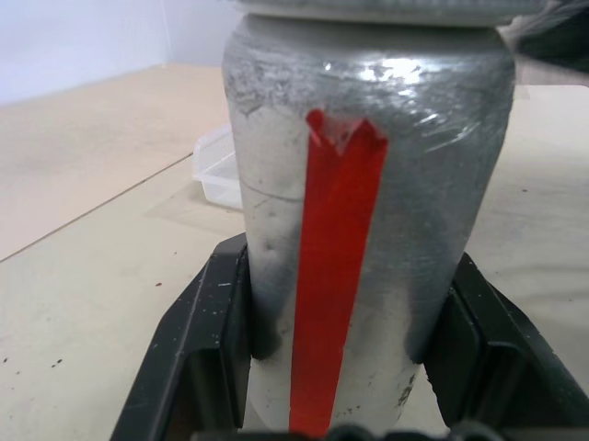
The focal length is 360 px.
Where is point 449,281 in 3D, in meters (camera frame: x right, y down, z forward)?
(0.029, 0.011, 0.068)

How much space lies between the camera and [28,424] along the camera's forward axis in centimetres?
13.4

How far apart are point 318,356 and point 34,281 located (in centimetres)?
20.5

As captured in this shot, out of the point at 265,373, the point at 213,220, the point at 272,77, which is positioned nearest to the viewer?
the point at 272,77

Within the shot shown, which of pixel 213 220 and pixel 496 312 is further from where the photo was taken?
pixel 213 220

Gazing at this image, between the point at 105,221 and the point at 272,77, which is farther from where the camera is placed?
the point at 105,221

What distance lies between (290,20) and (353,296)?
0.045m

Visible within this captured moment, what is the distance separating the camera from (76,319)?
0.591ft

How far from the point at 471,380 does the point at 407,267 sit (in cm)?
2.5

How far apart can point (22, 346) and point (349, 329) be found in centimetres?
17.3

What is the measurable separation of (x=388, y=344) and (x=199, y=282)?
3.8 cm

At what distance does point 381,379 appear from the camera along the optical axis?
2.96 inches

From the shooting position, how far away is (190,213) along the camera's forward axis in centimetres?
26.3

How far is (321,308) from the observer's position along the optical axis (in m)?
0.064

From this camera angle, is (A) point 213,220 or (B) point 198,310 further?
(A) point 213,220

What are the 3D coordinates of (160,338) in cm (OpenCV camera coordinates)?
(-2.3, 2.0, 6.1)

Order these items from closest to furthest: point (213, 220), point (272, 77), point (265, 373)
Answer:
point (272, 77) → point (265, 373) → point (213, 220)

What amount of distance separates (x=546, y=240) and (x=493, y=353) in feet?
0.691

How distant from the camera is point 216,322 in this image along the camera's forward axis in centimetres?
6.2

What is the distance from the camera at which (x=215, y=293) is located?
0.068 m

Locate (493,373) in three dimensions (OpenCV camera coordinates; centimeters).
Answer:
(3.4, 2.6, 6.2)

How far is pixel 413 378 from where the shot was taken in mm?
84

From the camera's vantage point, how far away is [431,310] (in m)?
0.068
